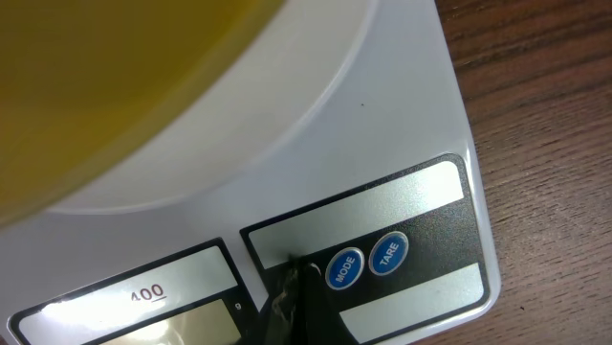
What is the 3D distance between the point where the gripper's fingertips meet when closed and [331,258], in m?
0.01

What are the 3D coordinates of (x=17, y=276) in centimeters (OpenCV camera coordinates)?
(-8.4, 3.0, 9.0)

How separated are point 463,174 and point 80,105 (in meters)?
0.11

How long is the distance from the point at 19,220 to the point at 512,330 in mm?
174

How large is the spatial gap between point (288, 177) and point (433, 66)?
51 millimetres

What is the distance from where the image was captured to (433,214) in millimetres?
95

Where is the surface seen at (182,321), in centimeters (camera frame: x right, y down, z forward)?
(-3.9, 4.7, 9.7)

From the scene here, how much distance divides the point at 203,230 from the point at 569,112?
5.27 inches

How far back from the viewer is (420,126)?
0.09 metres

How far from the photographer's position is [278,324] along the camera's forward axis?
60 mm

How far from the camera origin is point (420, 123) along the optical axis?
0.291 ft

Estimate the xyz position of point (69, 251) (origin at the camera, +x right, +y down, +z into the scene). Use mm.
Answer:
(-69, 23, 89)

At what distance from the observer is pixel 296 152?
87 mm

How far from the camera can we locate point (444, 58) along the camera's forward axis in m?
0.09

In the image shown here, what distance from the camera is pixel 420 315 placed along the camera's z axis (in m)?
0.10

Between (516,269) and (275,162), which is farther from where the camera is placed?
(516,269)

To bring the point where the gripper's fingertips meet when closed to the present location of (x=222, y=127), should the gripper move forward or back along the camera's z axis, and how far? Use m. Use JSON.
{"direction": "back", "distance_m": 0.022}

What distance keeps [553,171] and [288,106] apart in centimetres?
10.6

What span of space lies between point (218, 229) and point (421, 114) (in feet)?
0.22

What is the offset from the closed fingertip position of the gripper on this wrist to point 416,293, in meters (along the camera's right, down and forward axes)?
(0.037, 0.006, 0.006)

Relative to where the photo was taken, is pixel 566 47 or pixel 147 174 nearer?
pixel 147 174

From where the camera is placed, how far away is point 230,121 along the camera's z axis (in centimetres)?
7.3

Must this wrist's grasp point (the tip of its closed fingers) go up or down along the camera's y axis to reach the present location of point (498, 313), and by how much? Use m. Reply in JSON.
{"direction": "down", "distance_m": 0.022}

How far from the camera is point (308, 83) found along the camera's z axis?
0.244 feet

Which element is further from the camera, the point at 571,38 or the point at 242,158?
the point at 571,38
